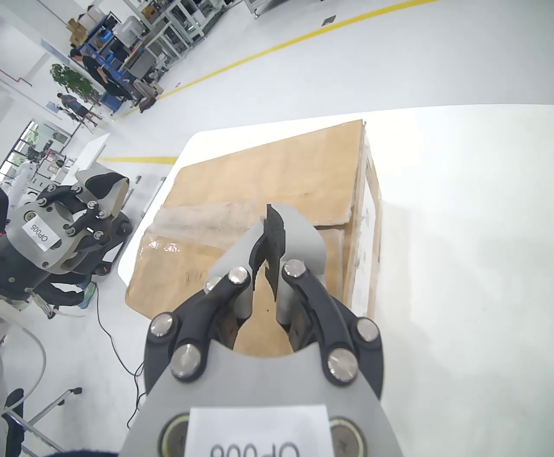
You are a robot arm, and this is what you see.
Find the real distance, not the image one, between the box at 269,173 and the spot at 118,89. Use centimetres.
About 624.3 centimetres
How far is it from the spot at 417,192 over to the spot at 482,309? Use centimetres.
About 16.4 centimetres
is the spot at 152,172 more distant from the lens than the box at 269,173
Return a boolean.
True
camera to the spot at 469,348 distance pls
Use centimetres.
About 20.3 centimetres
